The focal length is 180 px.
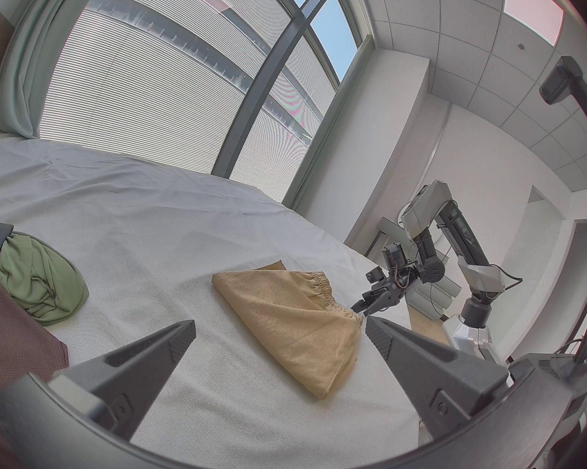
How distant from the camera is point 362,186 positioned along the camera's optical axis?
1.999 meters

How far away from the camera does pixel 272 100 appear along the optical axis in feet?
4.428

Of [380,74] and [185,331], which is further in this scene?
[380,74]

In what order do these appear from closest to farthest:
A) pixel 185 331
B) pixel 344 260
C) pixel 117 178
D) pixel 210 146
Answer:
pixel 185 331, pixel 117 178, pixel 344 260, pixel 210 146

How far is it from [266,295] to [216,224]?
316mm

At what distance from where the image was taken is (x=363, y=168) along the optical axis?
6.467 feet

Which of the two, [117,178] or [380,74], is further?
[380,74]

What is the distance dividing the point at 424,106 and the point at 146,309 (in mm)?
3608

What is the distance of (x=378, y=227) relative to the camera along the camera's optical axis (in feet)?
7.855

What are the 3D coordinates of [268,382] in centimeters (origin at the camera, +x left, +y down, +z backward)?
(2.7, 18.9, -19.2)

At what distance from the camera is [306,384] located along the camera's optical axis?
0.643 ft

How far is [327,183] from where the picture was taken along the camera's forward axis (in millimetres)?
2137

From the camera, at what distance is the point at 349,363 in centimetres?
26.6

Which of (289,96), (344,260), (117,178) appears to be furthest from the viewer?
(289,96)

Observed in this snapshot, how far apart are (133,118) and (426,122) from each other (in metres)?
3.434

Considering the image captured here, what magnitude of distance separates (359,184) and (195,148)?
170.9 cm

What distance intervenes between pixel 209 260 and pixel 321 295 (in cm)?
25.2

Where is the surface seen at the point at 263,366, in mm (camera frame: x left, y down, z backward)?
(37, 178, -211)

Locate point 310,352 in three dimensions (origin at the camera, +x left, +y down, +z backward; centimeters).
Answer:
(-2.6, 16.6, -23.0)

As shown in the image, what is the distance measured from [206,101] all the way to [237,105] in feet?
0.928

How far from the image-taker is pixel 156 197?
468 mm

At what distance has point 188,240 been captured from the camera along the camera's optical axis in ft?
1.217

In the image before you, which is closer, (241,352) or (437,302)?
(241,352)
